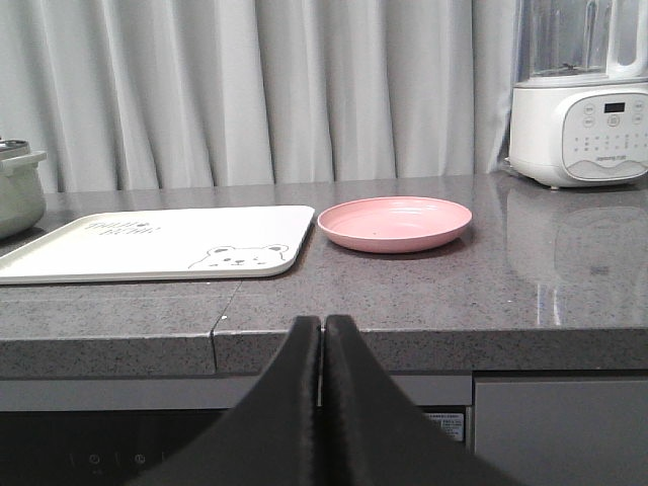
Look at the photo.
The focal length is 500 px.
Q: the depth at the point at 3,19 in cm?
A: About 101.6 cm from the camera.
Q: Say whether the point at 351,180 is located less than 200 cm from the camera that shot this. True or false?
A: True.
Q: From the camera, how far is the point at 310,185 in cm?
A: The depth is 101.9 cm.
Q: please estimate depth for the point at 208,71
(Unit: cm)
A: I'd say 101.9 cm.
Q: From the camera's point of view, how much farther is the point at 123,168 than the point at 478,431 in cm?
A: The point at 123,168 is 64.7 cm farther back.
